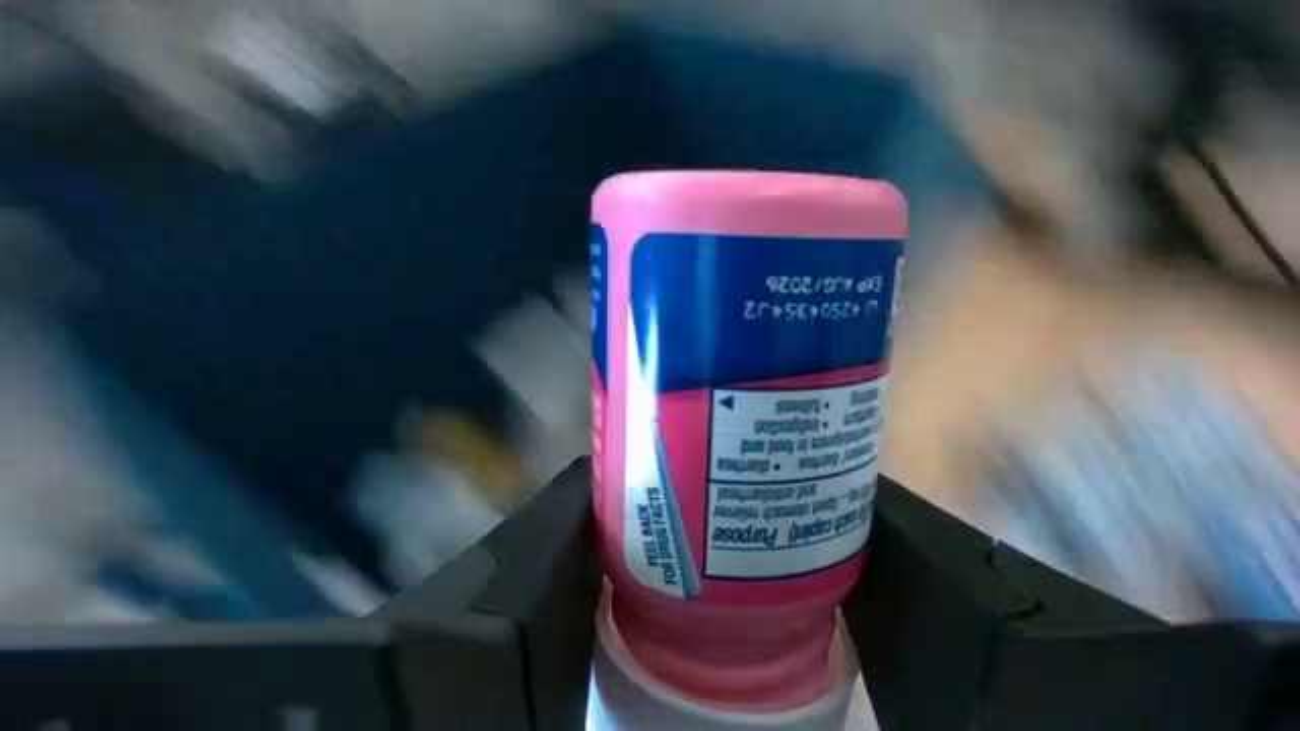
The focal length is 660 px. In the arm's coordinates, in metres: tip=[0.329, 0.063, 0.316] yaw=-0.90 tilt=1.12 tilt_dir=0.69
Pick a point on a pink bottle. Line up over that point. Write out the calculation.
Pink bottle: pixel (750, 409)
Going straight down, the gripper lands at: (716, 487)
Gap right in the picture ≈ 0.001 m
Gap up in the picture ≈ -0.018 m (measured in the arm's xy plane; from this camera angle, the point appears above the landing spot)
Picture right, in the arm's axes = (cos(yaw), sin(yaw)) = (cos(-0.90), sin(-0.90)) = (0.622, -0.783)
Picture up, in the arm's axes = (-sin(yaw), cos(yaw)) = (0.783, 0.622)
Move = gap right * picture right + gap up * picture up = 0.001 * (0.622, -0.783) + (-0.018) * (0.783, 0.622) = (-0.013, -0.012) m
New position = tip + move = (0.329, 0.063) + (-0.013, -0.012) = (0.316, 0.051) m
Distance to move = sqrt((-0.013)^2 + (-0.012)^2) = 0.018 m
Lined up to begin with (within 0.02 m)? 0.018 < 0.02, so yes
